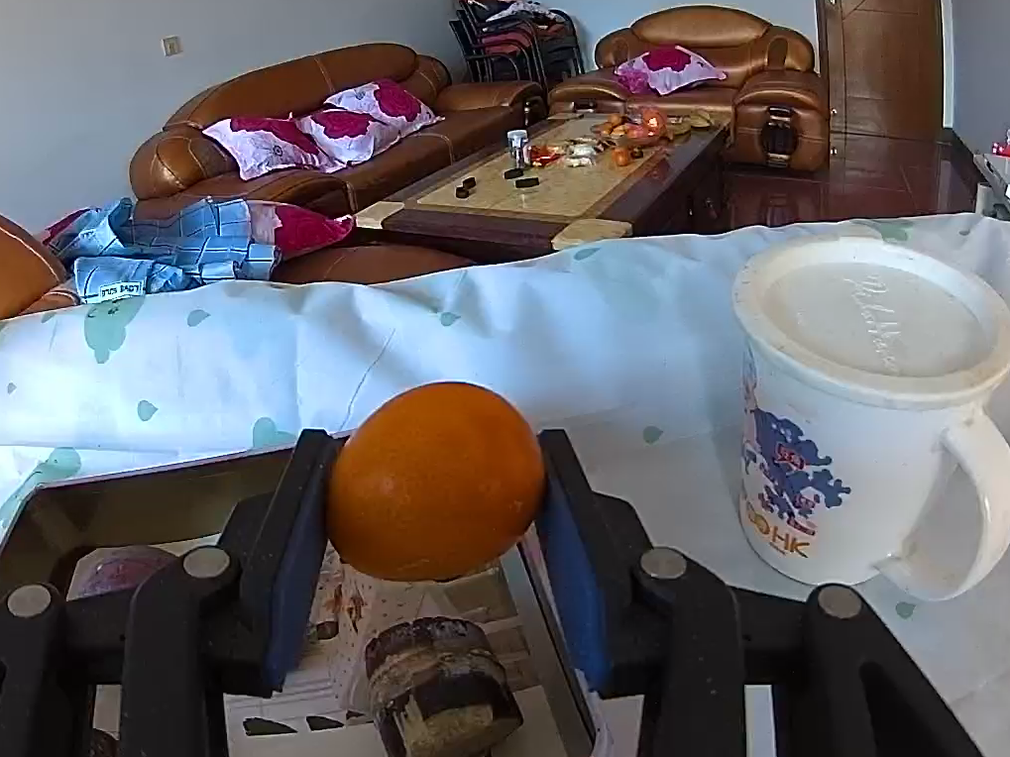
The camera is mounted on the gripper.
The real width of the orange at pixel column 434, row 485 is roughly four centimetres.
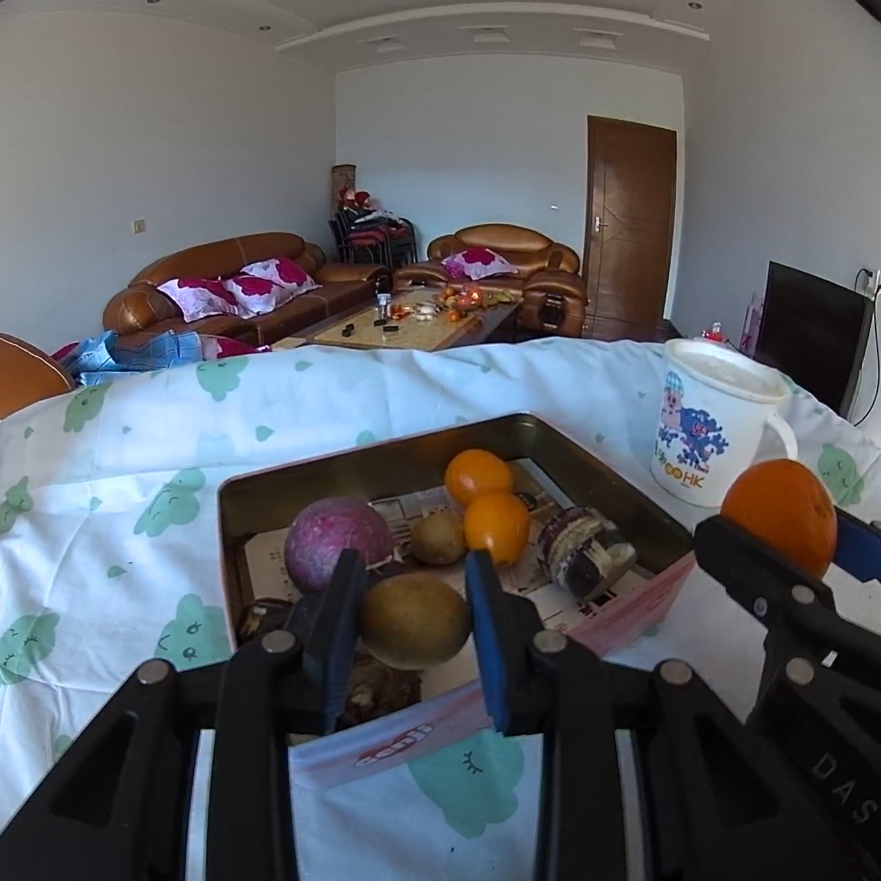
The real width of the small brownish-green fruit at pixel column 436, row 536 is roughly three centimetres.
